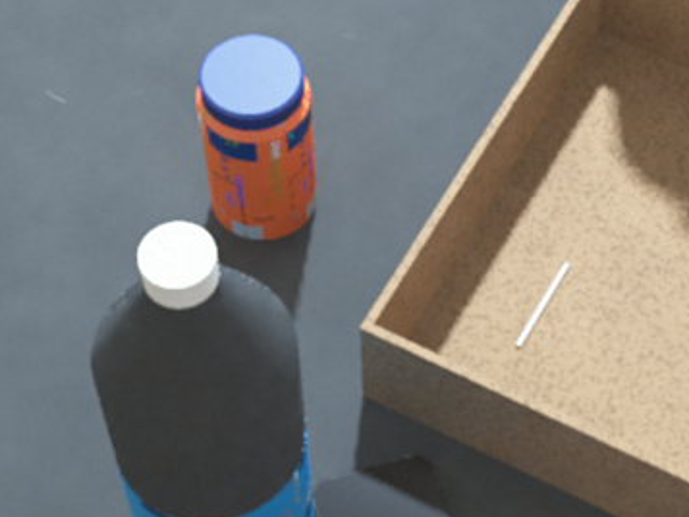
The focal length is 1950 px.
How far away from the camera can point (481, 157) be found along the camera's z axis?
3.565 ft

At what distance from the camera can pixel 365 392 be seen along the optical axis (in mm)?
1085

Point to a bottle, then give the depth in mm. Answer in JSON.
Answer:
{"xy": [211, 440], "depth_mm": 816}

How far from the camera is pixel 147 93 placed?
3.947ft

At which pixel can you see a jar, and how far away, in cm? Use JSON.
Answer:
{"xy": [257, 136], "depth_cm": 105.5}

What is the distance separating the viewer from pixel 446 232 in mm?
1087

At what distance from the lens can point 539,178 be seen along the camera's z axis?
1.160 meters

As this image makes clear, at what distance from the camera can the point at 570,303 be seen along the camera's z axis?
43.83 inches

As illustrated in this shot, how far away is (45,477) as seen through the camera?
106.8cm
